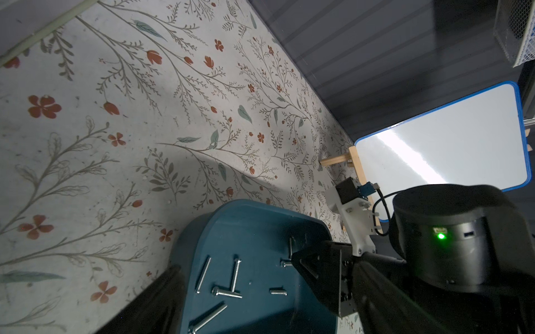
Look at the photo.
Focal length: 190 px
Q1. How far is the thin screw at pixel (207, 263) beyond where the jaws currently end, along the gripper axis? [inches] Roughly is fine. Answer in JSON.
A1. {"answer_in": 3}

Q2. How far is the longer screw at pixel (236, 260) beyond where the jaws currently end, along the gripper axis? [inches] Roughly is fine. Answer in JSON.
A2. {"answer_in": 4}

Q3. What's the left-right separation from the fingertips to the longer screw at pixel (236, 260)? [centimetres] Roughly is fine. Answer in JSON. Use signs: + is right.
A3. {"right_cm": -4}

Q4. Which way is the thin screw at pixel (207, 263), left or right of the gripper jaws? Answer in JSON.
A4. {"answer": "left"}

